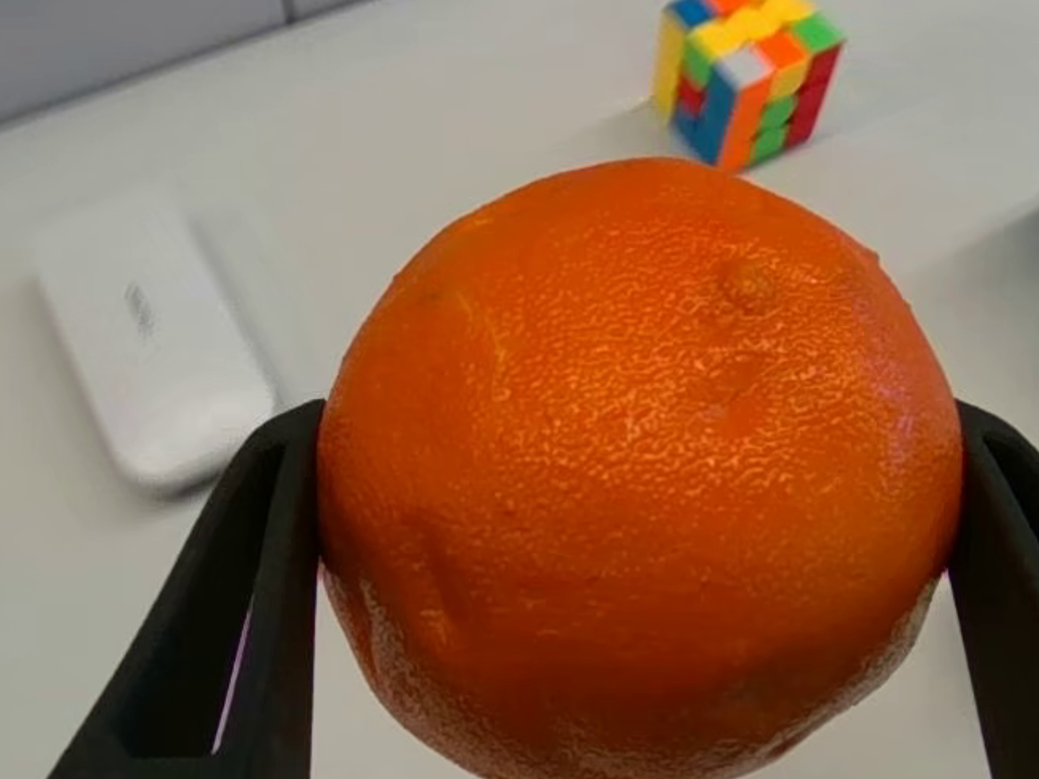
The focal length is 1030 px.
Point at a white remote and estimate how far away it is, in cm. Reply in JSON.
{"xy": [167, 366], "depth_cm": 38.2}
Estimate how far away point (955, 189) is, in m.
0.463
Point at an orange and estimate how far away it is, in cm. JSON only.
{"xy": [642, 437], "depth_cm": 9.0}
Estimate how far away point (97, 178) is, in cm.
45.6
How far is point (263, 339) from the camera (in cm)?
42.3
